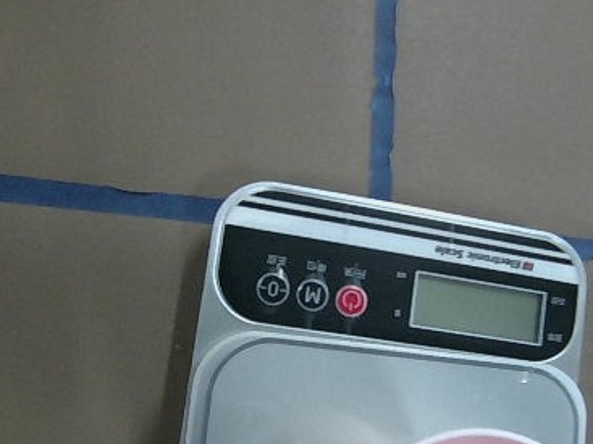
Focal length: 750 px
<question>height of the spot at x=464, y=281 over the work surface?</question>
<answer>2.0 cm.</answer>
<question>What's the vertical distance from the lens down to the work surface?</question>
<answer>28.3 cm.</answer>
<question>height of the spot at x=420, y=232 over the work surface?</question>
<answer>1.9 cm.</answer>
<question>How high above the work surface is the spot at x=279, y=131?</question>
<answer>0.0 cm.</answer>
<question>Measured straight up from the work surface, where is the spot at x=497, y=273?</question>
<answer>1.9 cm.</answer>
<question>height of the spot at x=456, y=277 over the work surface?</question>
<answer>1.9 cm.</answer>
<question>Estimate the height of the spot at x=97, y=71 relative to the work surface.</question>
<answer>0.0 cm.</answer>
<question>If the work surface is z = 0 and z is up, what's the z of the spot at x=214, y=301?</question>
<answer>1.8 cm.</answer>
